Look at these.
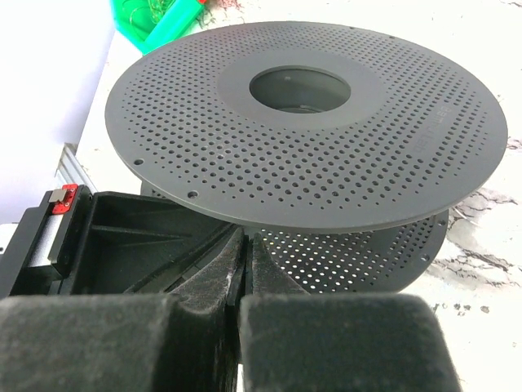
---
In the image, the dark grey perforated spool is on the right.
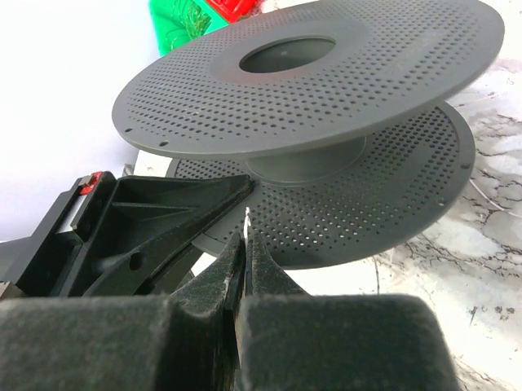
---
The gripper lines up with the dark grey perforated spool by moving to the right.
